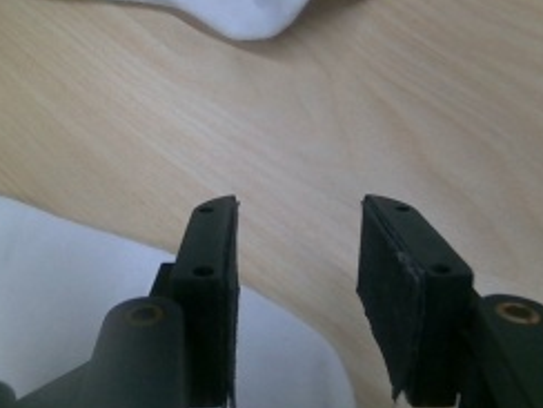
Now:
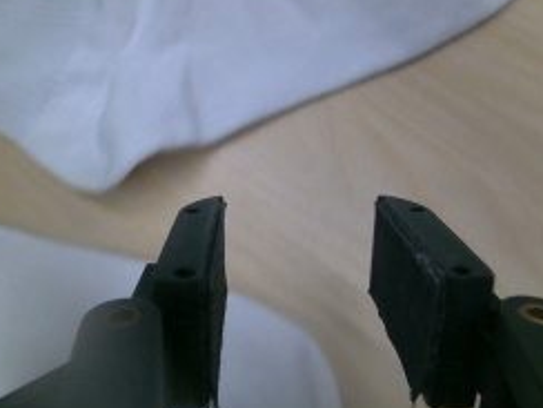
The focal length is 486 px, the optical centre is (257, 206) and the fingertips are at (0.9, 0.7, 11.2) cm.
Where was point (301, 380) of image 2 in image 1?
[314, 376]
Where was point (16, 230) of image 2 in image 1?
[33, 205]
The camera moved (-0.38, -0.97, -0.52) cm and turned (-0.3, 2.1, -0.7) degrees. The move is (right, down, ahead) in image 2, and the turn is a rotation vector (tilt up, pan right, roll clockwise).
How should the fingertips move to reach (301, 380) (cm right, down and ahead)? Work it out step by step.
In image 1: (314, 376)
Lens distortion: small
Without the rotation = (314, 376) rotated by (0.3, -2.1, 0.7) degrees = (294, 373)
Shift in x = 294 − 301 = -7 px, too small to triangulate
Depth ≈ 14.4 cm
Right of the camera = (x − centre x) × depth ÷ focal length = (301 − 257) × 14.4 ÷ 486 = 1.3 cm
Down from the camera = (y − centre y) × depth ÷ focal length = (380 − 206) × 14.4 ÷ 486 = 5.2 cm
Offset = (right, down, depth) − fingertips = (1.3, 5.2, 14.4) − (0.9, 0.7, 11.2) = (0.4, 4.5, 3.2) cm
Is that point where the fingertips would close? no
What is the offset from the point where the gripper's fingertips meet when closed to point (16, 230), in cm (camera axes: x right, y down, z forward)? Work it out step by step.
In image 1: (33, 205)
Lens distortion: small
Without the rotation = (33, 205) rotated by (0.3, -2.1, 0.7) degrees = (11, 200)
Shift in y = 200 − 230 = -30 px
Pixels from centre = 200 − 206 = -6 px
Depth = (focal length × move down − pixels from centre × move ahead) ÷ shift = (486 × (-0.97) − (-6) × (-0.52)) ÷ (-30) = (-471.42 − 3.12) ÷ (-30) = -474.54 ÷ (-30) = 15.8 cm
Right of the camera = (x − centre x) × depth ÷ focal length = (16 − 257) × 15.8 ÷ 486 = -7.8 cm
Down from the camera = (y − centre y) × depth ÷ focal length = (230 − 206) × 15.8 ÷ 486 = 0.8 cm
Offset = (right, down, depth) − fingertips = (-7.8, 0.8, 15.8) − (0.9, 0.7, 11.2) = (-8.7, 0.1, 4.6) cm
Is that point where the fingertips would close? no
